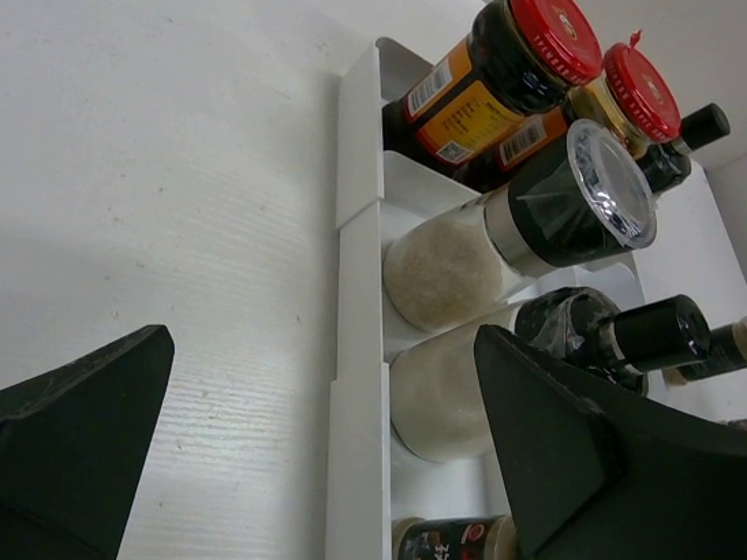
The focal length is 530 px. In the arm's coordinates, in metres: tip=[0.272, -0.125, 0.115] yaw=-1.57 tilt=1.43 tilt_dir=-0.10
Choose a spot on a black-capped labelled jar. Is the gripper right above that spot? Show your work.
Black-capped labelled jar: at (576, 205)
Where the gripper would land: (185, 418)
Offset right in the image ≈ 0.103 m
Offset up in the image ≈ 0.072 m
Image right, in the arm's axes = (cos(yaw), sin(yaw)) = (cos(-1.57), sin(-1.57)) = (0.001, -1.000)
Image up, in the arm's axes = (-sin(yaw), cos(yaw)) = (1.000, 0.001)
Move = offset right × image right + offset up × image up = 0.103 × (0.001, -1.000) + 0.072 × (1.000, 0.001) = (0.072, -0.103) m
Goal = tip + move = (0.272, -0.125) + (0.072, -0.103) = (0.344, -0.228) m
Distance to move = √(0.072² + (-0.103)²) = 0.126 m
Lined up (within 0.02 m)? 0.126 ≥ 0.02, so no
